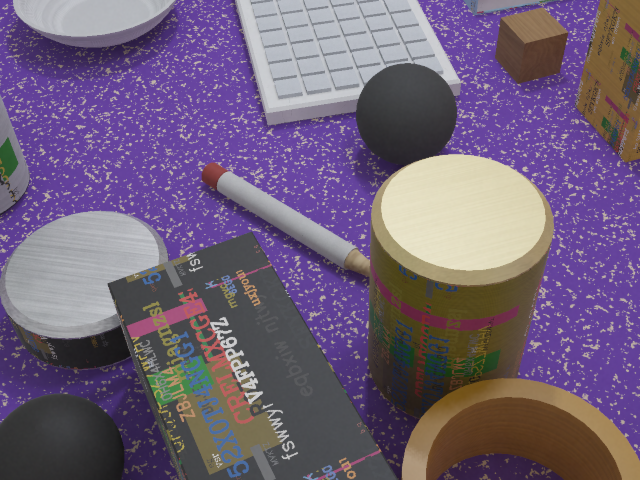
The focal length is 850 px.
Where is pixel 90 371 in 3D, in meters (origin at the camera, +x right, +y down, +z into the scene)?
(-0.116, 0.066, 0.429)

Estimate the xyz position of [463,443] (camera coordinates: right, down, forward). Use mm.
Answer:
(64, 90, 377)

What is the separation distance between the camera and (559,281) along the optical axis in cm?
46.0

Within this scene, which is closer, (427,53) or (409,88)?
(409,88)

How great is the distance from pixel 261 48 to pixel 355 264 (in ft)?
0.673

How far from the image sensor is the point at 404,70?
49.1cm

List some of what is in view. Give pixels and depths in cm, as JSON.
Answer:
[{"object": "cube", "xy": [531, 45], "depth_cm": 55.7}, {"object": "can", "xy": [452, 276], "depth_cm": 32.4}]

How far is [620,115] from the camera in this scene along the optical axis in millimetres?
512

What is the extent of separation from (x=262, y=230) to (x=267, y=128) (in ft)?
0.299

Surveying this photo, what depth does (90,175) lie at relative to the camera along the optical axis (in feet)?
1.731

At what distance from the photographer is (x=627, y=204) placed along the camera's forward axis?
497 mm

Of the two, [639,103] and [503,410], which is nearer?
[503,410]

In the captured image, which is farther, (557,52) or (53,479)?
(557,52)

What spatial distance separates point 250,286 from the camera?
0.373 meters

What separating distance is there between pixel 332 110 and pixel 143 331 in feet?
0.808

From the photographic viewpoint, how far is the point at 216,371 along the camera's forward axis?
13.52 inches

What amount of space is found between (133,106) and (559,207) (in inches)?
11.22

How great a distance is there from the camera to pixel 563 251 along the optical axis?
47.4cm
